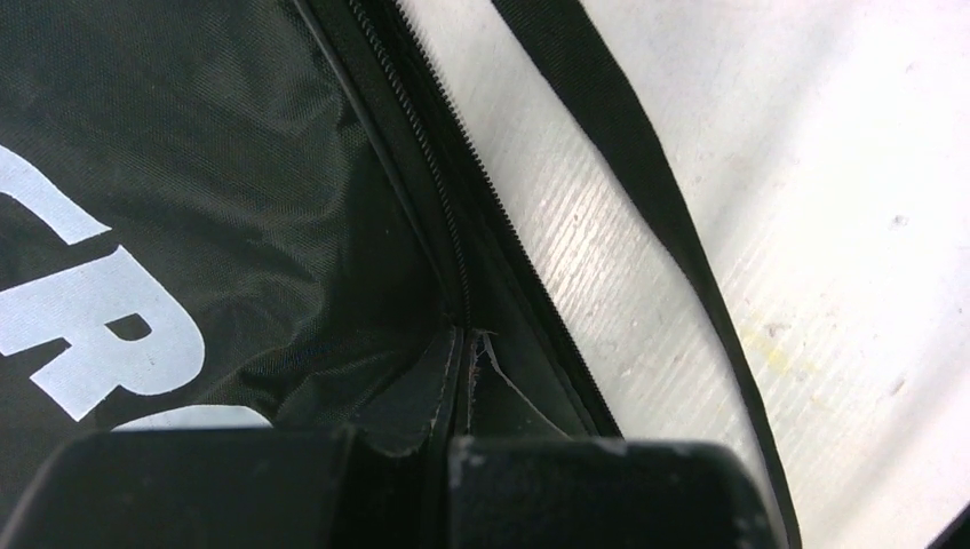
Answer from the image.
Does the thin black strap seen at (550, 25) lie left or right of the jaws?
right
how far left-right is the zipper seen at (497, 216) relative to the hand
0.9 cm right
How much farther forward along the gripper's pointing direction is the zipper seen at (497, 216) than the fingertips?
2.0 cm
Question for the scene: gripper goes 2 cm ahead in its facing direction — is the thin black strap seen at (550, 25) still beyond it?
yes
